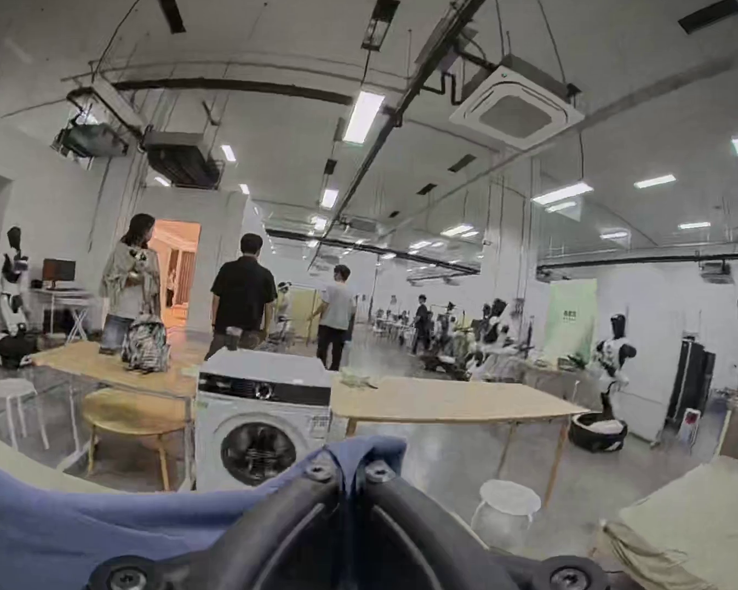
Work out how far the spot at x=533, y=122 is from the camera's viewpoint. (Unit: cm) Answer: 257 cm or so.
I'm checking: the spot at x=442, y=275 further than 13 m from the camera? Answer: No.
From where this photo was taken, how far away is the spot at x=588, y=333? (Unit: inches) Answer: Roughly 148 in from the viewpoint.
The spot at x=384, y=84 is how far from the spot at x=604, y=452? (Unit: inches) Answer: About 208 in.
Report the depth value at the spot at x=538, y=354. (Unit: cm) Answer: It's roughly 460 cm from the lens.
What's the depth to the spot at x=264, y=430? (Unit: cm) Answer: Roughly 121 cm from the viewpoint.
